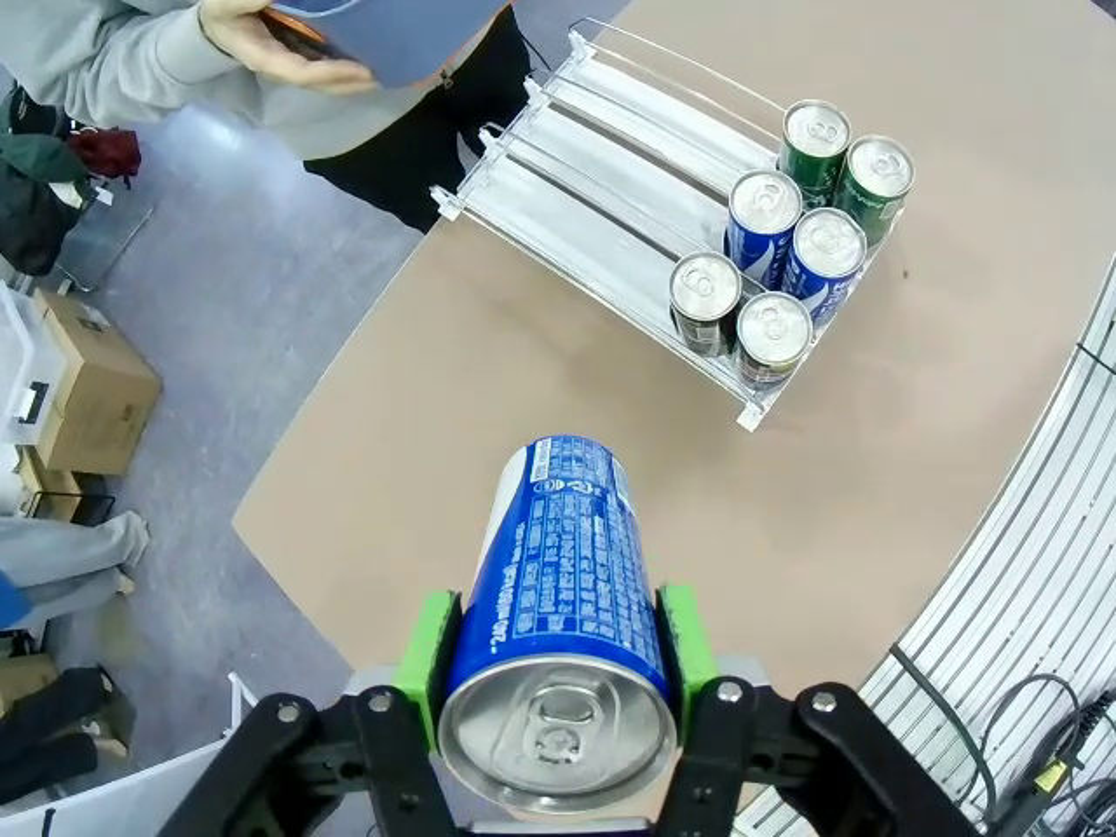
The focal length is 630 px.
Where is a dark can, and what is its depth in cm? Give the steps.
Position in the image: (707, 286)
Endpoints: (672, 305), (738, 305)
Apparent span = 738 - 672 = 66 px
True span ≈ 4.6 cm
Distance from the camera = focal length * true span / apparent span = 630 * 4.6 / 66 = 43.9 cm
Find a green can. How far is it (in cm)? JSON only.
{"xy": [815, 129], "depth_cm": 39.7}
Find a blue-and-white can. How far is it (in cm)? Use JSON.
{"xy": [830, 244], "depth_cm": 38.7}
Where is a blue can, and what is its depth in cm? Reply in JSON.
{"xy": [764, 201], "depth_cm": 40.1}
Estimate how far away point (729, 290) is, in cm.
41.7
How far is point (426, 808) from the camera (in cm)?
7.8
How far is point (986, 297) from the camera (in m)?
0.482
